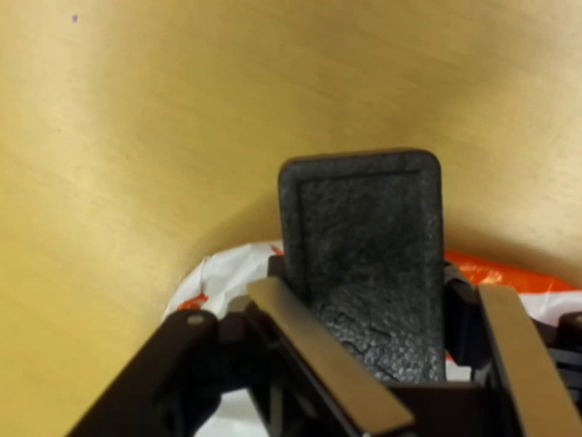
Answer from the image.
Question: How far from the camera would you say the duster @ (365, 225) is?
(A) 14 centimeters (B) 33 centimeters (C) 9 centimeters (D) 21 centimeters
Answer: A

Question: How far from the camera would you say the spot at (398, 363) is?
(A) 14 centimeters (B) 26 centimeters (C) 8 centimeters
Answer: A

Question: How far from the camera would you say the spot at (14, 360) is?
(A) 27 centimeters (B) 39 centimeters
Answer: B

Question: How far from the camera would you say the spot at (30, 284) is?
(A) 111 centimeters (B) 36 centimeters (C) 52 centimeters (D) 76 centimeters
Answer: B

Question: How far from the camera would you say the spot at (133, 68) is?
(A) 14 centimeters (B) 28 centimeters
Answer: B

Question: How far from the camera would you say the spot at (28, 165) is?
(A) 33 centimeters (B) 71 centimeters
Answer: A

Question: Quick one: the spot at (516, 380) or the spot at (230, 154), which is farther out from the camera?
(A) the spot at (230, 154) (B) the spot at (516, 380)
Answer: A

